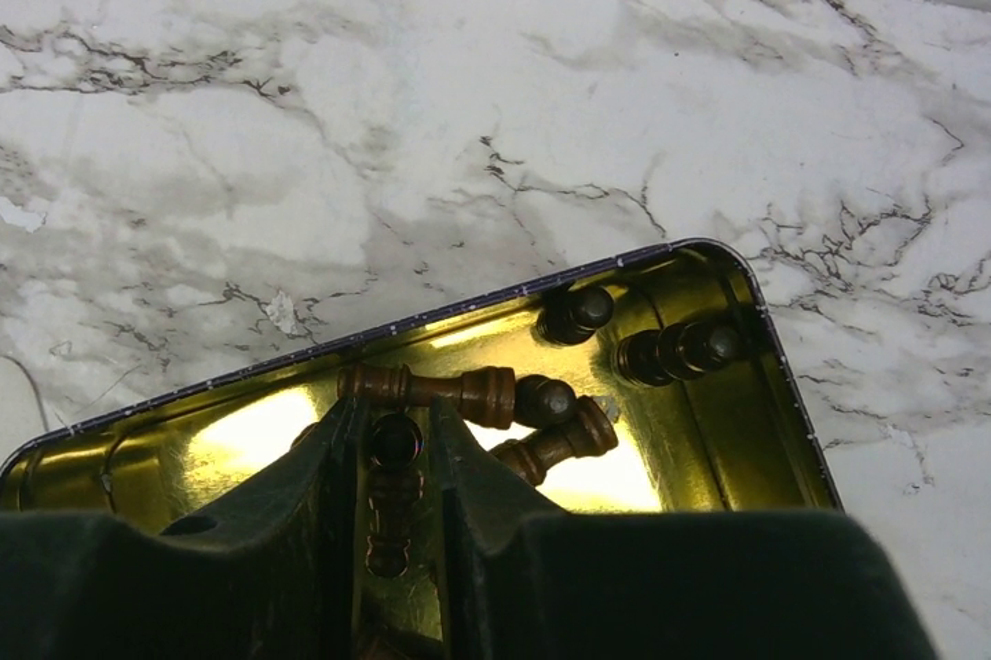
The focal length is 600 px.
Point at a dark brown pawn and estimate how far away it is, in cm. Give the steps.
Location: (547, 399)
Edges: (545, 377), (545, 425)
Span in pixels = 425 - 377 = 48 px
Actual span: about 1.3 cm
Depth = focal length * actual span / span in pixels = 600 * 1.3 / 48 = 16.2 cm
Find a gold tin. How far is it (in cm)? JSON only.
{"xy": [717, 453], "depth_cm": 17.0}
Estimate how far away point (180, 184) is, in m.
0.184
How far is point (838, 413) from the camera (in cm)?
18.4
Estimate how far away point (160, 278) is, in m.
0.180
